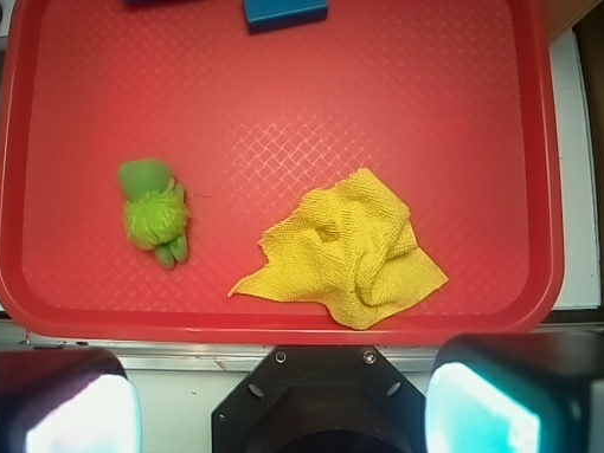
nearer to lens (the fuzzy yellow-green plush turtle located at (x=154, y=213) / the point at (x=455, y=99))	fuzzy yellow-green plush turtle located at (x=154, y=213)
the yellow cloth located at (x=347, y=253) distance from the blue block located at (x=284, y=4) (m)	0.20
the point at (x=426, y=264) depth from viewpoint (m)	0.28
